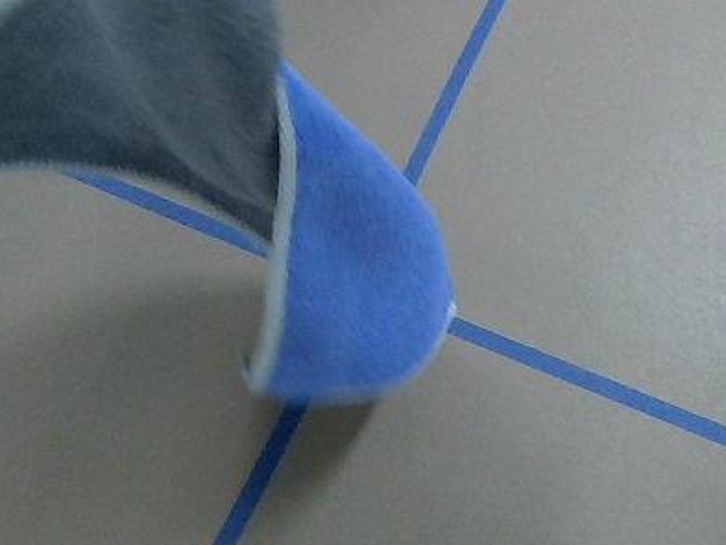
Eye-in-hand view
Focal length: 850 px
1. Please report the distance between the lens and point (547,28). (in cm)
53.7 centimetres
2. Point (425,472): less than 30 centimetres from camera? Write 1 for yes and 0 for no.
0
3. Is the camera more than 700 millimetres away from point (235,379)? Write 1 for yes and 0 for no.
0
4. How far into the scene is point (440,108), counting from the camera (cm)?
51.0 centimetres
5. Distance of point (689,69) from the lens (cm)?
52.4 centimetres
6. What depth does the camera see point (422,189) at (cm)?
48.5 centimetres
